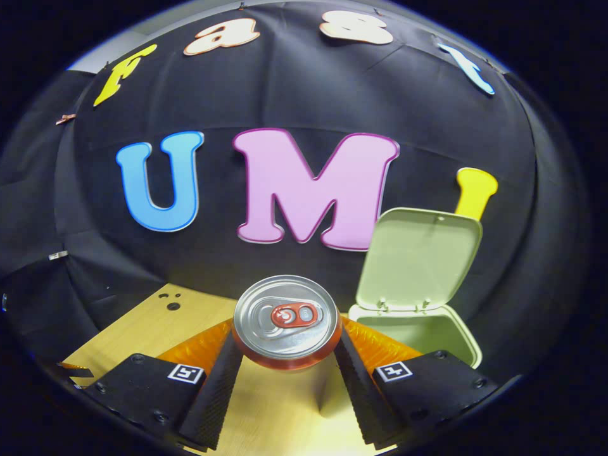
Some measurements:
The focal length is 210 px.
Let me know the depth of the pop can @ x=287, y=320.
Approx. 3.6 inches.
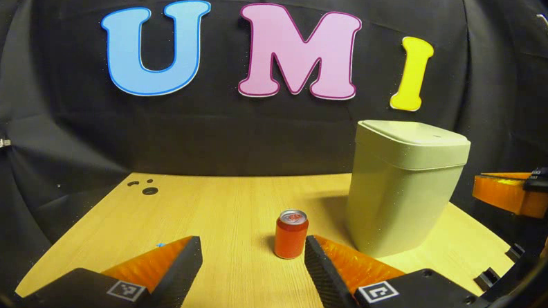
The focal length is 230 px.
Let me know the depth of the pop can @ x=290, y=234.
Approx. 14.9 inches.
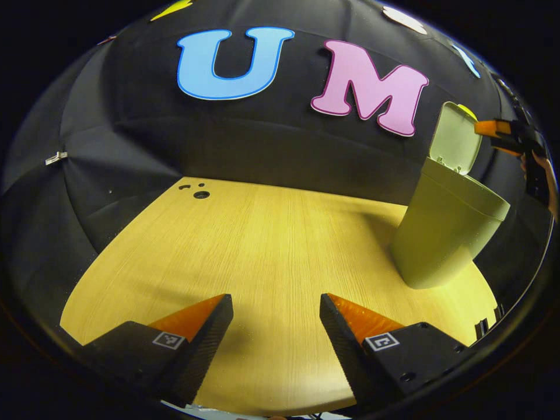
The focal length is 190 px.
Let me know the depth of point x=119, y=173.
Approx. 19.2 inches.
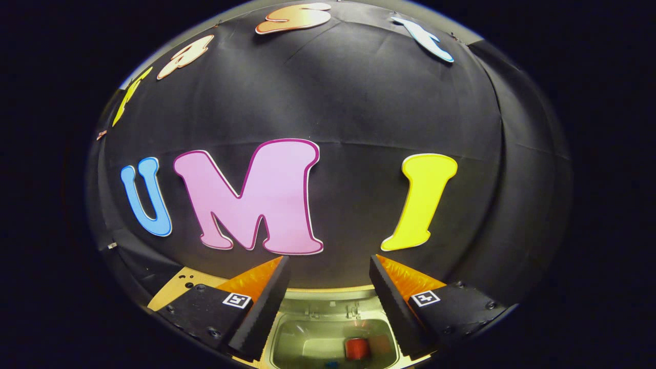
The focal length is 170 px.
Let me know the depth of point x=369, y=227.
Approx. 13.9 inches.
